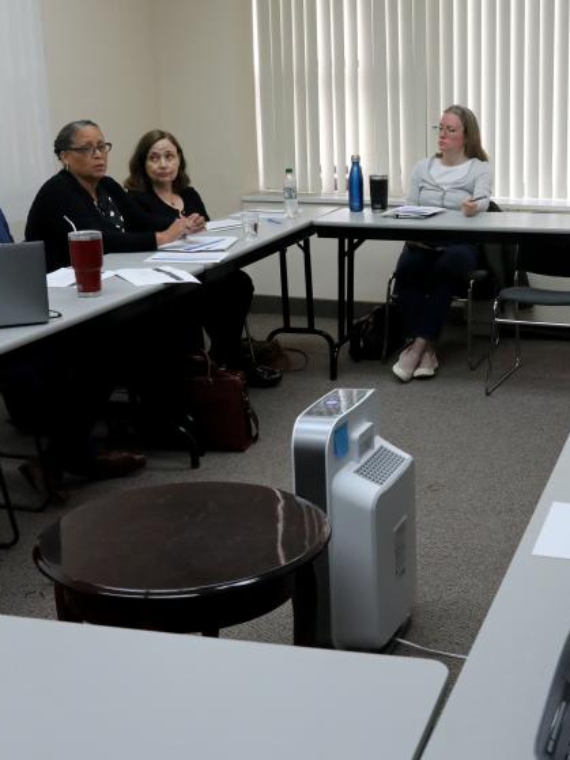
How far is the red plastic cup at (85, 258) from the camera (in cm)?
391.6
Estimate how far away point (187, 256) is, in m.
4.656
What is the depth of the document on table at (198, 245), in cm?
487.9
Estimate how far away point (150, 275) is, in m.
4.238
